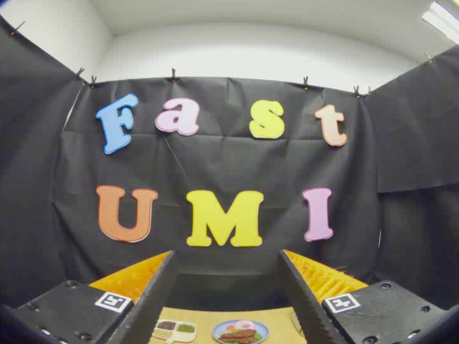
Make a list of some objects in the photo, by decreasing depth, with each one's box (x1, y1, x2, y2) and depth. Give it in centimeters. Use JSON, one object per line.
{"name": "yellow foam letter", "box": [249, 100, 285, 139], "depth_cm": 108.0}
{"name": "pink foam letter", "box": [155, 98, 200, 136], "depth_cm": 104.5}
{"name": "blue foam letter", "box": [95, 93, 138, 155], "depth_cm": 99.7}
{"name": "pink foam letter", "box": [302, 188, 333, 242], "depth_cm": 94.3}
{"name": "yellow foam letter", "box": [186, 190, 264, 247], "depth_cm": 90.4}
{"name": "orange foam letter", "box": [96, 185, 158, 243], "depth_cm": 85.0}

